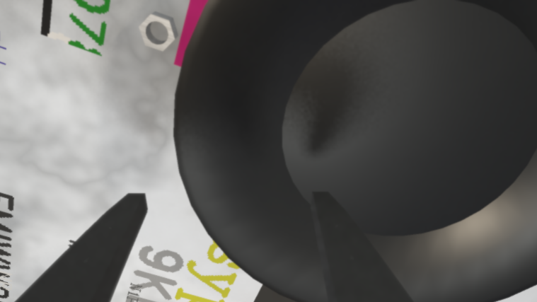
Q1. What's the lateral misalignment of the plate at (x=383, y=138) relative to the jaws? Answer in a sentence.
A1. Lining my fingers up with the plate at (x=383, y=138) takes a sideways move of 5 cm right.

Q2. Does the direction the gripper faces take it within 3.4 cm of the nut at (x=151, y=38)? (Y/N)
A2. N.

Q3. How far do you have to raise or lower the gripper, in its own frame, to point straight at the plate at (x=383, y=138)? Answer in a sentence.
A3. Viewed through the wrist-mounted camera, the plate at (x=383, y=138) is displaced vertically from the gripper's boresight by 1 cm up.

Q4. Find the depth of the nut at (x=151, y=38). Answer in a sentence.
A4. The nut at (x=151, y=38) lies at roughly 13 cm from the camera.

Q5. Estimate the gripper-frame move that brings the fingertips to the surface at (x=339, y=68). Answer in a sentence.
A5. The arm brings its fingertips to the surface at (x=339, y=68) by translating the gripper 3 cm right, 4 cm up and 2 cm forward.

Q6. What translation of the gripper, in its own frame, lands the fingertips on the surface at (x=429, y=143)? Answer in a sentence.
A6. The end effector reaches the surface at (x=429, y=143) with its fingertips after moving 7 cm right, 1 cm up and 2 cm forward.

